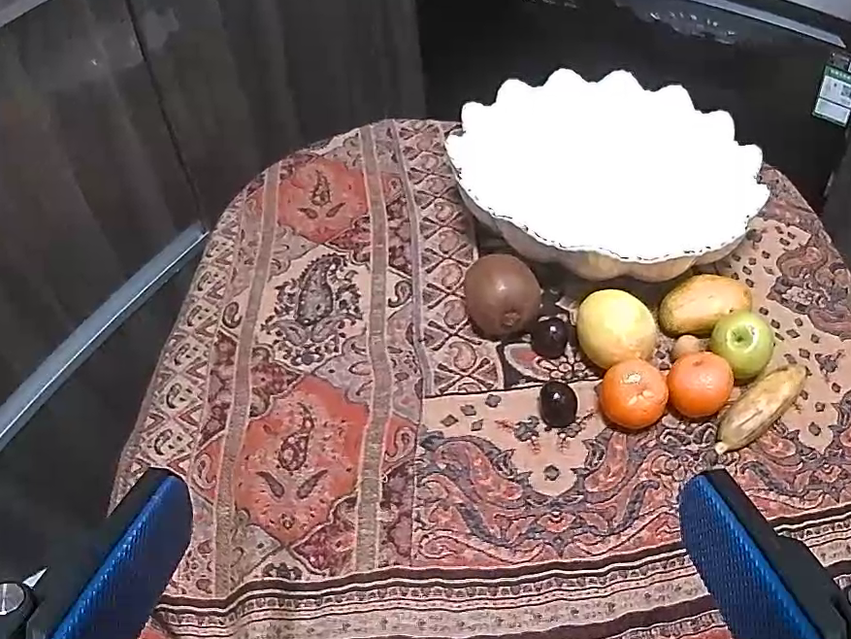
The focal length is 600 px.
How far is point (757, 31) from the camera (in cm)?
54.6
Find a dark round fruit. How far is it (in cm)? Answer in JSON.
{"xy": [558, 404], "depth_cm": 38.3}
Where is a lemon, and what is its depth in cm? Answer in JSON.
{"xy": [617, 329], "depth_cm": 38.8}
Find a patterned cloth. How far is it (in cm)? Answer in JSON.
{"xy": [429, 601], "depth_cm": 31.2}
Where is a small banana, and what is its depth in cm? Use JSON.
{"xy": [763, 404], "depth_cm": 35.8}
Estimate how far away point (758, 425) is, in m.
0.354
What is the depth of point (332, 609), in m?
0.311
